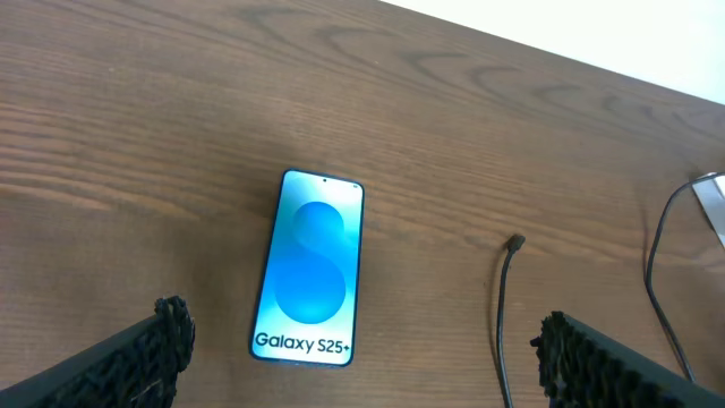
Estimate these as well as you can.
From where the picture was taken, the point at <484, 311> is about 33.1 centimetres away.
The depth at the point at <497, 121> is 46.1 centimetres.
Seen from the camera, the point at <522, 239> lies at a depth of 37.0 centimetres.
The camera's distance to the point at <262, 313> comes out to 26.6 centimetres.
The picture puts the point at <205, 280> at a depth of 26.9 centimetres.
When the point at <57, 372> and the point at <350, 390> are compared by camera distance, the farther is the point at <350, 390>.
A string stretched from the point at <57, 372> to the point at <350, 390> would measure 23.3 centimetres.
